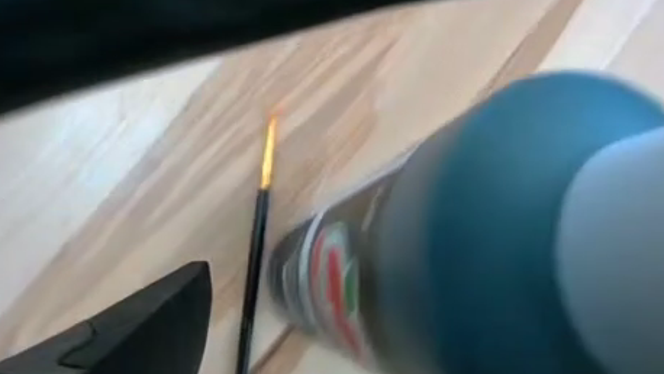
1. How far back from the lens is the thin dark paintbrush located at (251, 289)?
17.7 cm.
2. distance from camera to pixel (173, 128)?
17.7 cm.
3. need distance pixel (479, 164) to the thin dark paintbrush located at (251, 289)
13.2 cm.
